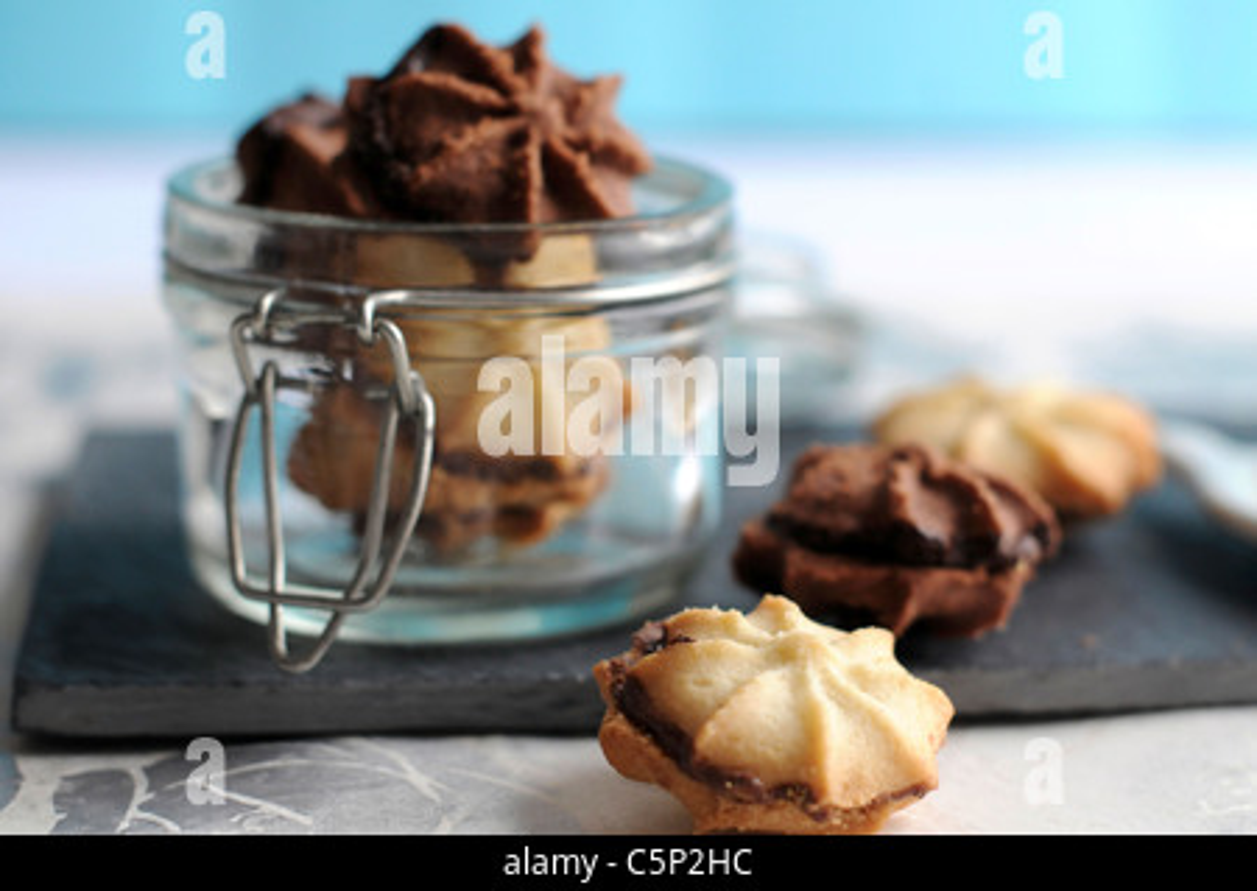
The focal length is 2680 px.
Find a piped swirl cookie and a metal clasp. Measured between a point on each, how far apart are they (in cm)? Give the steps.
Piped swirl cookie: at (772, 722), depth ~ 38.1 cm
Metal clasp: at (384, 467), depth ~ 41.4 cm
Offset in the image plane ~ 6.8 cm
Depth offset = 41.4 - 38.1 = 3.3 cm
Total distance = sqrt(offset in the image plane**2 + depth offset**2) = sqrt(6.8**2 + 3.3**2) = 7.6 cm
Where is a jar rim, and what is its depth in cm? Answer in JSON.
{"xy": [663, 174], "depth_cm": 48.1}
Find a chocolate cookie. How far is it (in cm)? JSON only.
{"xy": [898, 540], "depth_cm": 43.4}
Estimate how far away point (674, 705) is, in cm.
38.6
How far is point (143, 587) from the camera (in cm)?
46.8
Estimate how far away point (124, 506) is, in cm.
51.7
